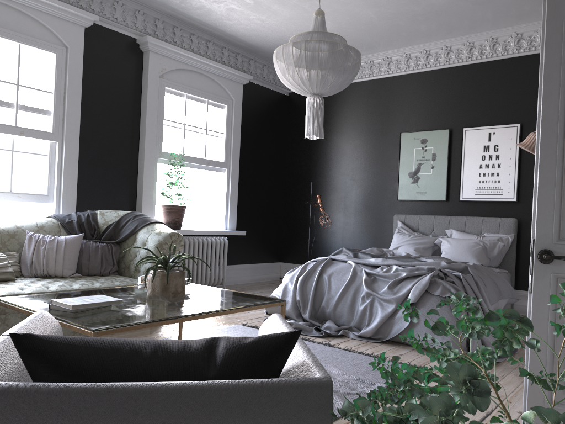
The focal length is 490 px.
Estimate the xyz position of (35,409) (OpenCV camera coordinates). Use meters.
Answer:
(-0.43, 0.32, 0.84)

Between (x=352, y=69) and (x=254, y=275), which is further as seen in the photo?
(x=254, y=275)

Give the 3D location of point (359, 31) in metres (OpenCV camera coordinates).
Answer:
(1.12, -2.76, 7.09)

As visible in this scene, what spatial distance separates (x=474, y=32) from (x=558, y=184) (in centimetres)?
519

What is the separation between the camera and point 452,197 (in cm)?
723

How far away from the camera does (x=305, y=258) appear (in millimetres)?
8863

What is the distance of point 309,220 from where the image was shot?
884cm

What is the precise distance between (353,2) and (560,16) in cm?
403

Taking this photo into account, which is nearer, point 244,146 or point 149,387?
point 149,387

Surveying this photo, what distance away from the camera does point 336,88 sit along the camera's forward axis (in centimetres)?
427

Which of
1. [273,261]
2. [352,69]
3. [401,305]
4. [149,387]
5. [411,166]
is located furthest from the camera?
[273,261]

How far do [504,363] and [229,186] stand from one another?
500 centimetres

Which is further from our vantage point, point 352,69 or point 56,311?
point 352,69

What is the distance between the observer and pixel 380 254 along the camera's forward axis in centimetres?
627

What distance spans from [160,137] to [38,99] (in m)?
1.69

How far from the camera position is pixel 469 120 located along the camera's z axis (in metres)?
7.11

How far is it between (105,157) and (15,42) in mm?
1618

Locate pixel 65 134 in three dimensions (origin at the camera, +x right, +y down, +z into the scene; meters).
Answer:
(-2.54, -1.02, 5.73)

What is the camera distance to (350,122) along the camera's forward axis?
8368mm

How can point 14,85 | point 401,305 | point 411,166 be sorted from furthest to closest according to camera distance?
point 411,166 > point 14,85 > point 401,305

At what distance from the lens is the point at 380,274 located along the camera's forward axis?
16.3 ft

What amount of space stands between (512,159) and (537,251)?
15.0ft

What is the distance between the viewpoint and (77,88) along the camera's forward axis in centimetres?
583
